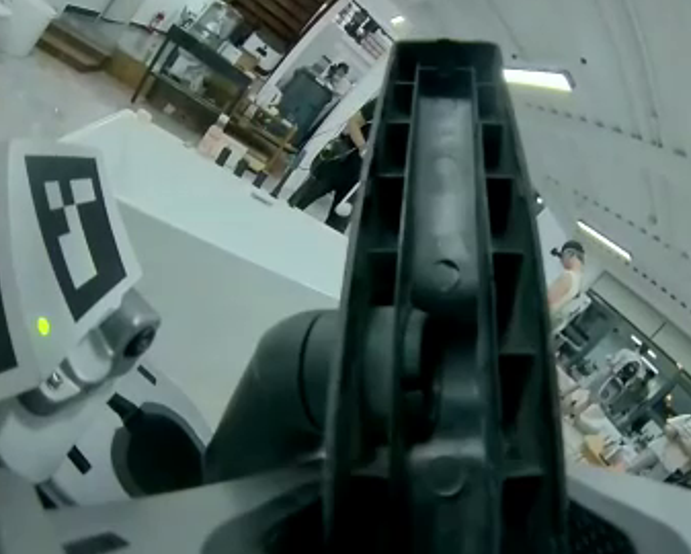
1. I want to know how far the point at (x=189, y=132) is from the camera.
Approximately 3.49 m.
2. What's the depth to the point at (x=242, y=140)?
3.91 m or so.
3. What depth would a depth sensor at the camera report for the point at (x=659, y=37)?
Somewhere near 1.02 m.
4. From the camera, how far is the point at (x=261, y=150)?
Roughly 3.99 m.
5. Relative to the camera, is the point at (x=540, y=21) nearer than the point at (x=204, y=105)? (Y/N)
Y
